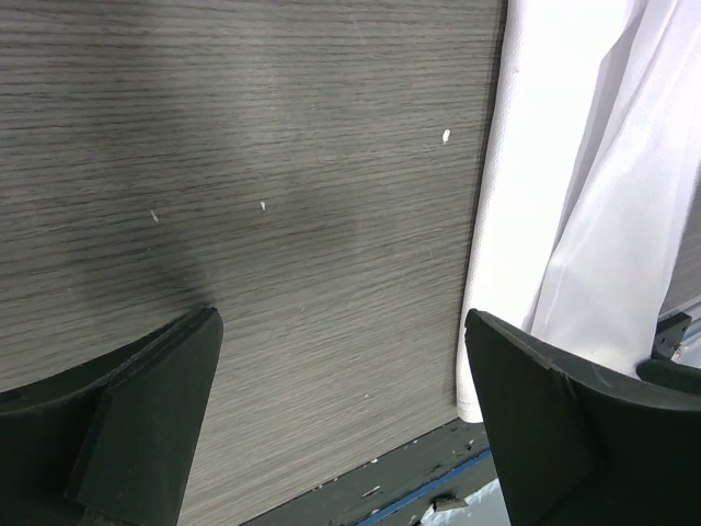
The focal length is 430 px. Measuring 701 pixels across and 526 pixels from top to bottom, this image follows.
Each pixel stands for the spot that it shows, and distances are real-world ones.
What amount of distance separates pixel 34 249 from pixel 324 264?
0.094 metres

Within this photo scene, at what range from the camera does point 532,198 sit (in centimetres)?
21.6

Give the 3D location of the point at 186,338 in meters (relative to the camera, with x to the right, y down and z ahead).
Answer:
(-0.045, 0.020, 0.117)

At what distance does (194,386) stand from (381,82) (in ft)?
0.379

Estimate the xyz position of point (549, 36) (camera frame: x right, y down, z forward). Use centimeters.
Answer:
(8.0, -9.3, 17.3)

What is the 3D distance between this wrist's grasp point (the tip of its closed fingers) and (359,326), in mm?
50

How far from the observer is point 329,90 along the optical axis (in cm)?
14.0

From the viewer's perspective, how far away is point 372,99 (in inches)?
5.89

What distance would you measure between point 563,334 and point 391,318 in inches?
5.30

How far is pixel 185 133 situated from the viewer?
0.124 m

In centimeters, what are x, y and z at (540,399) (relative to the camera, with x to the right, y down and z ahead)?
(4.1, 2.9, 9.2)

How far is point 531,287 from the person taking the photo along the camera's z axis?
10.19 inches

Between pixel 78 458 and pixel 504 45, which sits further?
pixel 504 45

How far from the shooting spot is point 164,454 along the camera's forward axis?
0.104 m

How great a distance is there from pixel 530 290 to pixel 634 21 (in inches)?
5.68

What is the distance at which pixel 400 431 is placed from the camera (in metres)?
0.258

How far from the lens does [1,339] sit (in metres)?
0.123

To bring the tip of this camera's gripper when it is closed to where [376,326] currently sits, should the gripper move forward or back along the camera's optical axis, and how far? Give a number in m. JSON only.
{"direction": "forward", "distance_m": 0.055}

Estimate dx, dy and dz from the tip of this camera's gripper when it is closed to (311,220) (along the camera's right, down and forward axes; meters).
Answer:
(-0.011, -0.035, 0.010)

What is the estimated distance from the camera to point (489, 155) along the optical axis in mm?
188

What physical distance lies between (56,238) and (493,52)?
0.165 meters

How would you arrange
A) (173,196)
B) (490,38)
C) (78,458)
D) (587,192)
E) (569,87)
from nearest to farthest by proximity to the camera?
(78,458), (173,196), (490,38), (569,87), (587,192)

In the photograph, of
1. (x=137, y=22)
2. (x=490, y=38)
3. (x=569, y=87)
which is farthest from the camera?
(x=569, y=87)

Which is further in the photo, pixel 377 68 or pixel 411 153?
pixel 411 153

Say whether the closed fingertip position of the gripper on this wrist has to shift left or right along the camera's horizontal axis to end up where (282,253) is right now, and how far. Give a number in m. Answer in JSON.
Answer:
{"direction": "left", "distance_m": 0.022}

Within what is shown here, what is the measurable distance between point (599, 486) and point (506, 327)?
0.055 meters

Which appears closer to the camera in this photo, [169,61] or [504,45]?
[169,61]
